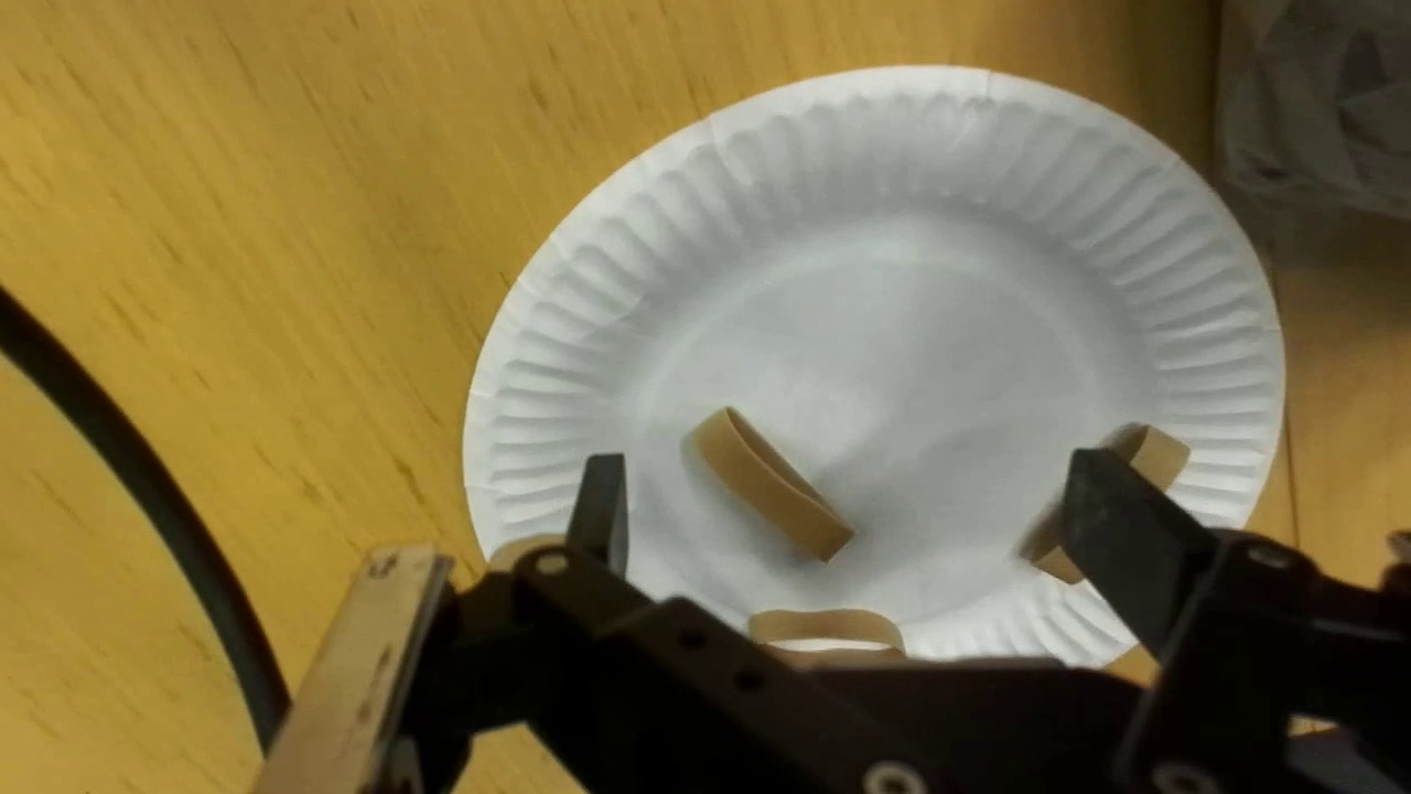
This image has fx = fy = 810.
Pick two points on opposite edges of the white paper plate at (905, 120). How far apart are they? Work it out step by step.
True size: about 21.1 cm
Opposite edges: (510, 291), (1281, 418)
Apparent size = sqrt((1281 - 510)^2 + (418 - 291)^2) = 781 px
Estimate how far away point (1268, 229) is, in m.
0.207
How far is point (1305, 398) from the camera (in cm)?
23.3
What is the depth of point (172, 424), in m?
0.237
